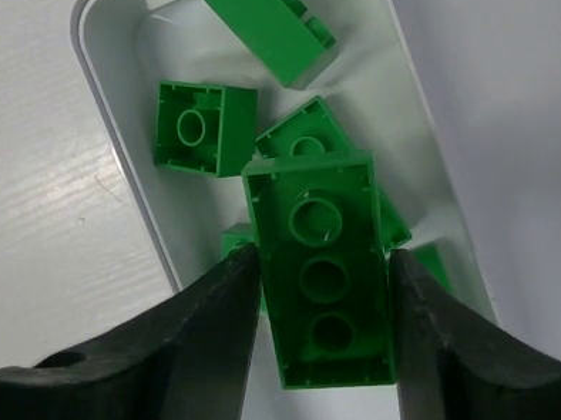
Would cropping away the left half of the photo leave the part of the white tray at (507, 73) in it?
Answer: Yes
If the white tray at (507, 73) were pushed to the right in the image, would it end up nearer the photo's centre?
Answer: No
